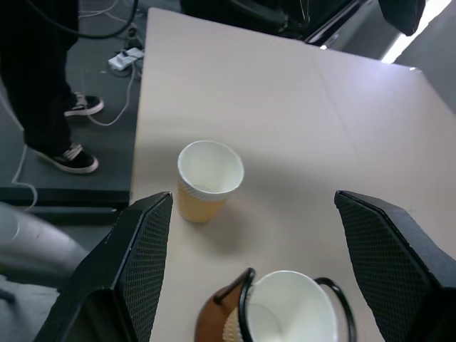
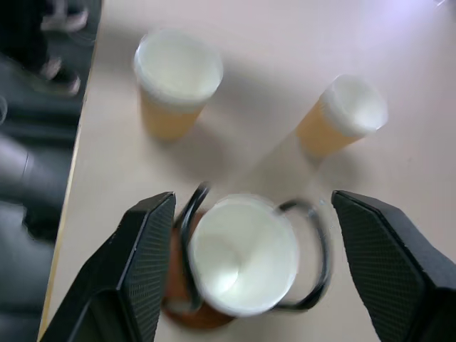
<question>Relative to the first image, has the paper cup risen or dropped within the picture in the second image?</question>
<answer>risen</answer>
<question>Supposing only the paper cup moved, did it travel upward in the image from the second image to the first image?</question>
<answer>no</answer>
